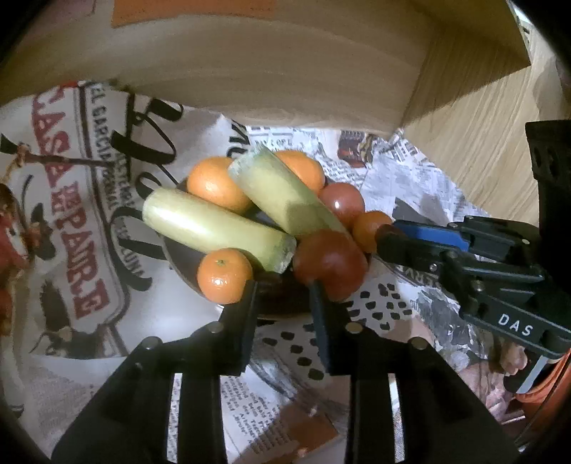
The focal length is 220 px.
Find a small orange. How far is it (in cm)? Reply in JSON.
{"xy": [225, 270], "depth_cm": 11.9}
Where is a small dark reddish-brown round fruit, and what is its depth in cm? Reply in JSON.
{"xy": [328, 256], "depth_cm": 12.9}
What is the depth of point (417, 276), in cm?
20.2
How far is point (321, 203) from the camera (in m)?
0.16
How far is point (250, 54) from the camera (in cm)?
21.5
